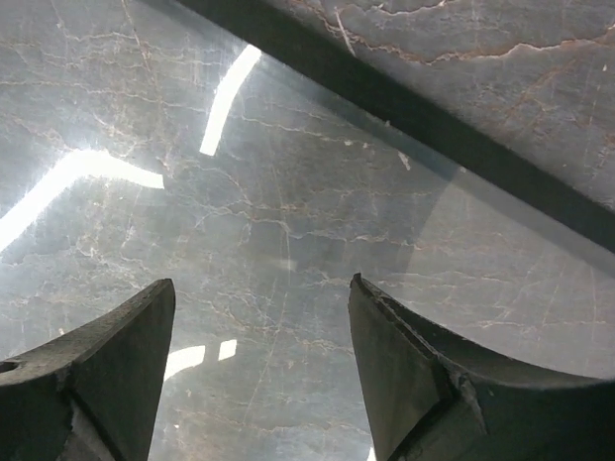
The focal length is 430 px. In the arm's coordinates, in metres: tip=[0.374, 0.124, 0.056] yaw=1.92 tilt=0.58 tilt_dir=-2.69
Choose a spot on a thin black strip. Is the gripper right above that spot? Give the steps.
Thin black strip: at (510, 172)
Going straight down, the gripper lands at: (268, 244)
Offset right in the image: about 0.101 m
Offset up in the image: about 0.035 m
Image right, in the arm's axes = (cos(yaw), sin(yaw)) = (cos(1.92), sin(1.92)) = (-0.342, 0.940)
Image up, in the arm's axes = (-sin(yaw), cos(yaw)) = (-0.940, -0.342)
Move = offset right * image right + offset up * image up = 0.101 * (-0.342, 0.940) + 0.035 * (-0.940, -0.342) = (-0.067, 0.083) m
New position = tip + move = (0.374, 0.124) + (-0.067, 0.083) = (0.307, 0.207) m
Length of the move = sqrt((-0.067)^2 + 0.083^2) = 0.107 m
Lined up (within 0.02 m)? 0.107 >= 0.02, so no
